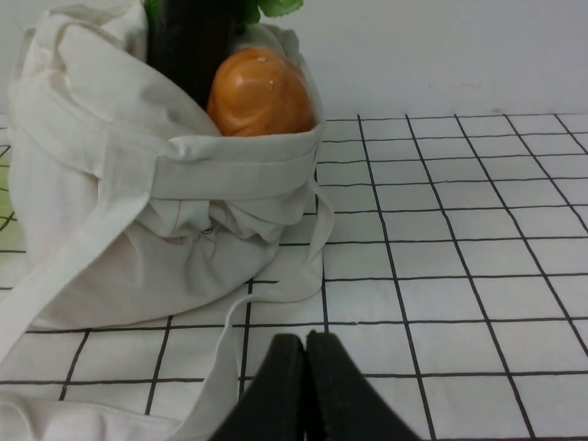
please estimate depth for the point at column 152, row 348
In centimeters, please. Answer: The point at column 152, row 348 sits about 32.1 cm away.
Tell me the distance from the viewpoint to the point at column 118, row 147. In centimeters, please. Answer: It's 26.4 cm away.
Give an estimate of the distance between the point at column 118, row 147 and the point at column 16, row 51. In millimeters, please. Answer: That's roughly 375 mm.
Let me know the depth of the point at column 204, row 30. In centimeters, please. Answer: The point at column 204, row 30 sits about 30.6 cm away.
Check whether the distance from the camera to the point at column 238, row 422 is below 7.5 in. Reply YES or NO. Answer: YES
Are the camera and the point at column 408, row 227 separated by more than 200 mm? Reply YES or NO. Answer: YES
